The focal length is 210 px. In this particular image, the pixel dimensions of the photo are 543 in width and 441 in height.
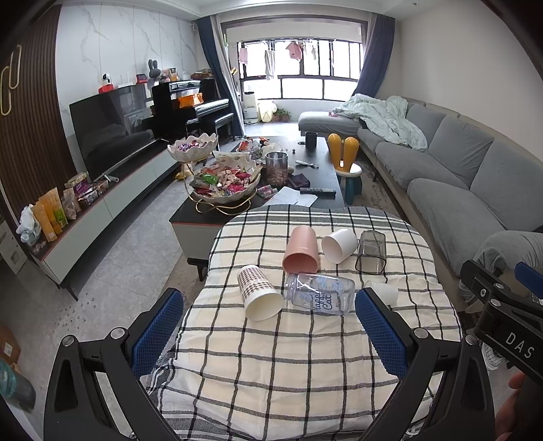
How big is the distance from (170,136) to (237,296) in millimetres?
2394

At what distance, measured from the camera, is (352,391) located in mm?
241

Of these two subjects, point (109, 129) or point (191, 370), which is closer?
point (191, 370)

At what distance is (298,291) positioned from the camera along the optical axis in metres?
0.349

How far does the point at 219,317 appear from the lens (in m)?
0.368

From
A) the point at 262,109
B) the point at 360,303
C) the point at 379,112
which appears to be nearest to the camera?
the point at 360,303

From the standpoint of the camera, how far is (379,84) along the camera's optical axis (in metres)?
2.318

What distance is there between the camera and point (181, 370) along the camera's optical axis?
0.914 feet

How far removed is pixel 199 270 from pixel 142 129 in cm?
187.2

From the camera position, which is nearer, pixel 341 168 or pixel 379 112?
pixel 341 168

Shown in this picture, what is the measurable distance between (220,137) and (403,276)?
3239 millimetres

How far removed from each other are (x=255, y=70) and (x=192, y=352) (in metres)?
4.955

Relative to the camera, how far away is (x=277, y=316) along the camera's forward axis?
368mm

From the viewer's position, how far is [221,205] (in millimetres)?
747

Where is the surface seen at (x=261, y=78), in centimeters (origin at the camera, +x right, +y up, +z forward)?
(-17.6, 334.9, 370.8)

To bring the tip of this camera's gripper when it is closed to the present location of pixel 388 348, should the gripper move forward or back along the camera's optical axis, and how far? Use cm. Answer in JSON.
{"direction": "back", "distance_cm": 6.5}

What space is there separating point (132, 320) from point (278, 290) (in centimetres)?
90.4

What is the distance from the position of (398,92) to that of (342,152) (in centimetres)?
242.0

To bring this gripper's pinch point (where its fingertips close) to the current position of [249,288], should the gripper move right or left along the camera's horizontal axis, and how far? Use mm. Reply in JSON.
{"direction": "left", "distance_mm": 33}

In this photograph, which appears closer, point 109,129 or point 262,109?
point 109,129

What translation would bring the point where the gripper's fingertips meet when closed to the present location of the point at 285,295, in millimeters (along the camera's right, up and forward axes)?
(30, -84, 234)

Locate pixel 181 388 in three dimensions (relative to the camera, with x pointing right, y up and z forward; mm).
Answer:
(-147, -265, 252)

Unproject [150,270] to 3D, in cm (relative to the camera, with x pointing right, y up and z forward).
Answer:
(-71.6, -24.5, 110.2)

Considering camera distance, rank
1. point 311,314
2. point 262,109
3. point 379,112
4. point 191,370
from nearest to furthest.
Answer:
point 191,370 < point 311,314 < point 379,112 < point 262,109

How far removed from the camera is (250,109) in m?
4.146

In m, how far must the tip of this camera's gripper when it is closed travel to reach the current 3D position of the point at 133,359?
0.093

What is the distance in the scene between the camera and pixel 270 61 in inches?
125.47
